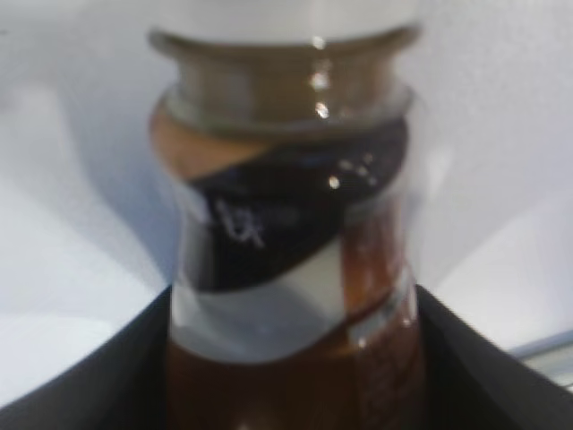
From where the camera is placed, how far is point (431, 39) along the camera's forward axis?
7.9 cm

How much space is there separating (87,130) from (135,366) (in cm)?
4.7

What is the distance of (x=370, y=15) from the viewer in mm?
79

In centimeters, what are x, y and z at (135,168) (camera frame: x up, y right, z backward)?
(0.7, -3.2, -9.4)

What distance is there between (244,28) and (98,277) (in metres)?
0.073

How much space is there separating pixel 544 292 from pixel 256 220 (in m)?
0.080

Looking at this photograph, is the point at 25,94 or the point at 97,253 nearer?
the point at 25,94

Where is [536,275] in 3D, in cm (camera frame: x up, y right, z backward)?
(-1.9, 6.4, -11.4)

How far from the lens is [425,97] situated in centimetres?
8.5

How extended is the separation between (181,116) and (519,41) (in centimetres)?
6.5

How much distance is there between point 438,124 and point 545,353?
0.291 ft

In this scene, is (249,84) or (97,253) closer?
(249,84)

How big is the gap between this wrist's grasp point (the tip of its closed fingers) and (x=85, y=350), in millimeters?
64

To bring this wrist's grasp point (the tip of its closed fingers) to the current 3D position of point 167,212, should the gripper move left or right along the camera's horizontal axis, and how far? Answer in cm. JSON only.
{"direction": "left", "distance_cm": 3.0}

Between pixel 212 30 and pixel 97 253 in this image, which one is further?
pixel 97 253

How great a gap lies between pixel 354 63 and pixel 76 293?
9.1 centimetres

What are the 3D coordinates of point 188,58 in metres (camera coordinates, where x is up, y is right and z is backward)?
(0.027, -0.019, -0.084)

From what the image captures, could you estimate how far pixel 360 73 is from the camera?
86 mm

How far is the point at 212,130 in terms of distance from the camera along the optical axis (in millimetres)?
91

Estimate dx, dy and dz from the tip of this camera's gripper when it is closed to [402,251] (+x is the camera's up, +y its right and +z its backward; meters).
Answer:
(0.019, 0.026, 0.013)

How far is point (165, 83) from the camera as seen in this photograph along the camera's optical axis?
0.084 m

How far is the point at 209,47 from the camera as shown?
8.3 centimetres

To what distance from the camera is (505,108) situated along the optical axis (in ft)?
0.284

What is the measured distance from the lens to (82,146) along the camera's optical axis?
3.59 inches
